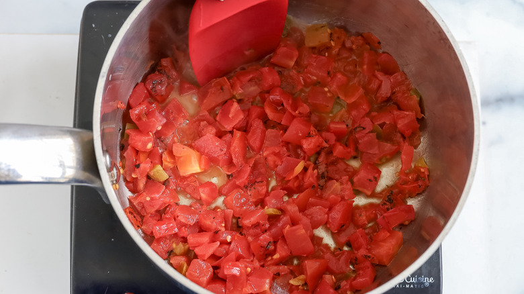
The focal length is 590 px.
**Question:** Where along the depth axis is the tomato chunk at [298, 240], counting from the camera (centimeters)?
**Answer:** 32.2

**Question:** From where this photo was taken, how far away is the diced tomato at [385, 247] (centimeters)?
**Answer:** 32.3

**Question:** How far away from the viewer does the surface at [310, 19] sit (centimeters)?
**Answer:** 35.9

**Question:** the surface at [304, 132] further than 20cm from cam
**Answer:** Yes.

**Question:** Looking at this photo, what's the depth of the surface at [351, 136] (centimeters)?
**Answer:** 35.1

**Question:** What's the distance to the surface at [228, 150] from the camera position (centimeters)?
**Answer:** 34.3

